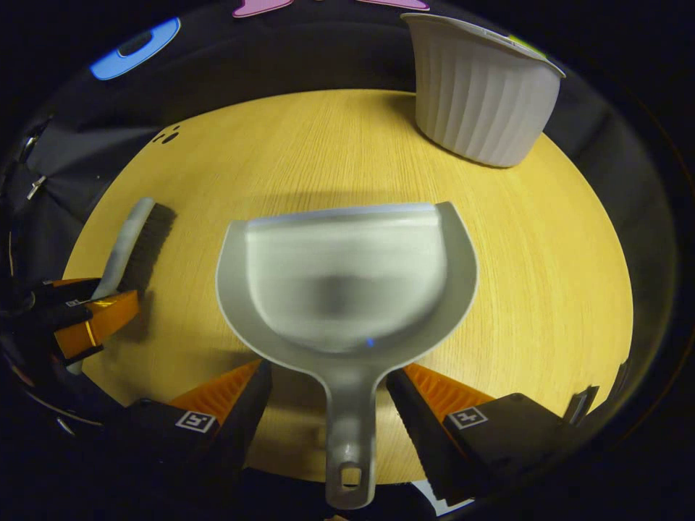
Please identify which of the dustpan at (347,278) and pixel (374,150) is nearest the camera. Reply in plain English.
When the dustpan at (347,278) and pixel (374,150) are compared by distance to the camera, the closer is the dustpan at (347,278).

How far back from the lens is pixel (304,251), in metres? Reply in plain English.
Pixel (304,251) has a depth from the camera of 0.188 m.

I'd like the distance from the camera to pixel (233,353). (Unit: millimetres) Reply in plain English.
The estimated depth of pixel (233,353) from the camera is 166 mm.

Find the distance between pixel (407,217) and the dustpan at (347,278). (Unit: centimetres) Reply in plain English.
Pixel (407,217) and the dustpan at (347,278) sit about 7.7 cm from each other.

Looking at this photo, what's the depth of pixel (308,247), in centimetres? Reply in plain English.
The camera sees pixel (308,247) at a depth of 18.9 cm.

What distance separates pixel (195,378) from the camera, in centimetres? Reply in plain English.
Pixel (195,378) is at a depth of 15.3 cm.

